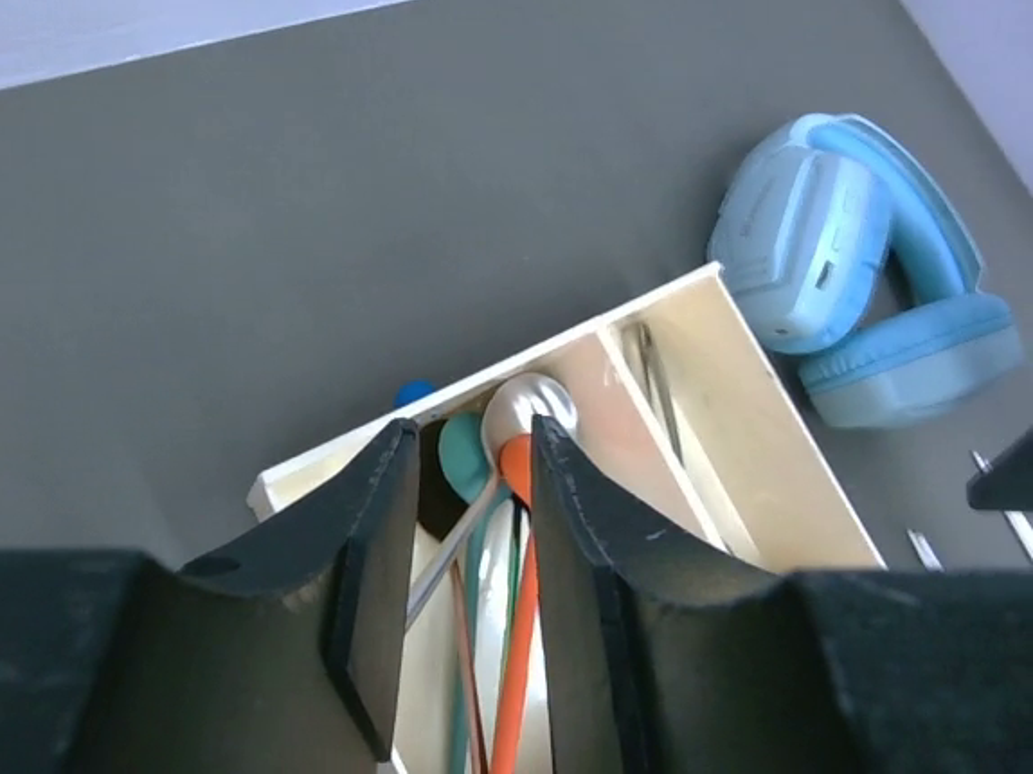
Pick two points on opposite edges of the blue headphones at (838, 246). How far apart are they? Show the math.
Actual size ≈ 17.5 cm
Edges: (768, 139), (944, 409)
Size in pixels = sqrt((944 - 768)^2 + (409 - 139)^2) = 322 px
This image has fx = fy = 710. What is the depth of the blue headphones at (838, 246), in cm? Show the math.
Distance from the camera = focal length * actual size / size in pixels = 710 * 17.5 / 322 = 38.6 cm
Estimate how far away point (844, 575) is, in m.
0.033
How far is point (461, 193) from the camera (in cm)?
37.3
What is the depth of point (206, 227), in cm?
31.9
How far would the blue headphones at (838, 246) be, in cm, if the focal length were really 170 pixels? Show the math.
Distance from the camera = focal length * actual size / size in pixels = 170 * 17.5 / 322 = 9.2 cm
